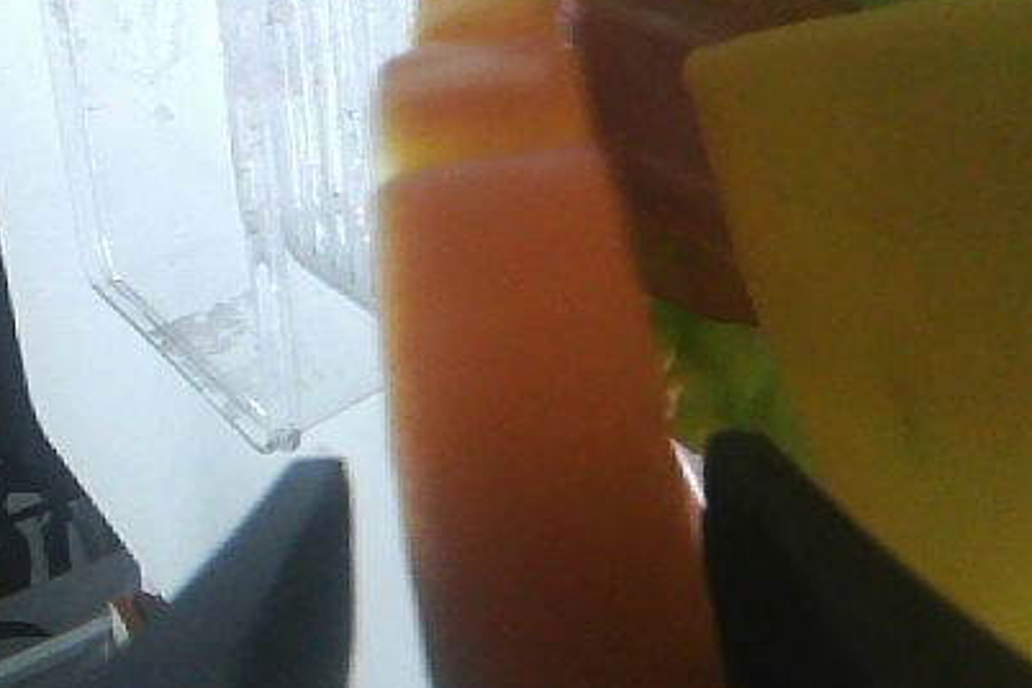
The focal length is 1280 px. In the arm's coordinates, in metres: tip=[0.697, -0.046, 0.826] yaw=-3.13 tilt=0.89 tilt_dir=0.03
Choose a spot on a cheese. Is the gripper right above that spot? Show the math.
Cheese: at (994, 301)
Where the gripper would land: (888, 345)
Offset right in the image ≈ 0.013 m
Offset up in the image ≈ 0.011 m
Image right, in the arm's axes = (cos(yaw), sin(yaw)) = (cos(-3.13), sin(-3.13)) = (-1.000, -0.012)
Image up, in the arm's axes = (-sin(yaw), cos(yaw)) = (0.012, -1.000)
Move = offset right × image right + offset up × image up = 0.013 × (-1.000, -0.012) + 0.011 × (0.012, -1.000) = (-0.013, -0.011) m
Goal = tip + move = (0.697, -0.046) + (-0.013, -0.011) = (0.684, -0.057) m
Length of the move = √((-0.013)² + (-0.011)²) = 0.017 m
Lined up (within 0.02 m)? 0.017 < 0.02, so yes
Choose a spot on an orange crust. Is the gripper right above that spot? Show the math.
Orange crust: at (545, 560)
Where the gripper would land: (888, 345)
Offset right in the image ≈ 0.018 m (measured in the arm's xy plane; from this camera angle, the point appears left of the landing spot)
Offset up in the image ≈ 0.013 m (measured in the arm's xy plane; from this camera angle, the point appears below the landing spot)
Image right, in the arm's axes = (cos(yaw), sin(yaw)) = (cos(-3.13), sin(-3.13)) = (-1.000, -0.012)
Image up, in the arm's axes = (-sin(yaw), cos(yaw)) = (0.012, -1.000)
Move = offset right × image right + offset up × image up = 0.018 × (-1.000, -0.012) + 0.013 × (0.012, -1.000) = (-0.018, -0.013) m
Goal = tip + move = (0.697, -0.046) + (-0.018, -0.013) = (0.679, -0.059) m
Length of the move = √((-0.018)² + (-0.013)²) = 0.022 m
Lined up (within 0.02 m)? 0.022 ≥ 0.02, so no
